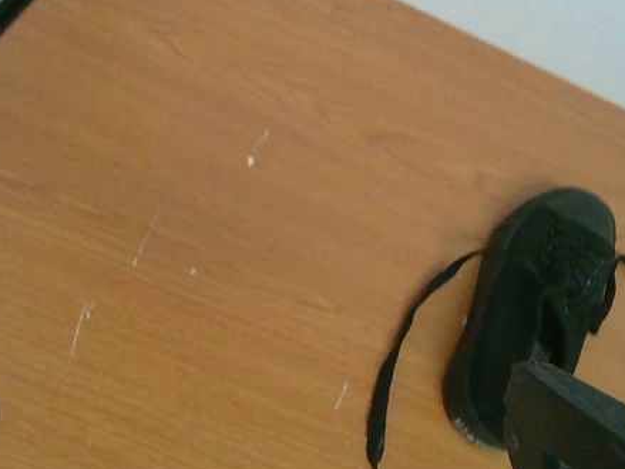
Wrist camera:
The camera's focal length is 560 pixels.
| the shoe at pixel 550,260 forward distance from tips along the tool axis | 29.3 cm |
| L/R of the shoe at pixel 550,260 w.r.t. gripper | right |
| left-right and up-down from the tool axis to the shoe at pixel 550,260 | right 23.1 cm, then down 15.1 cm |
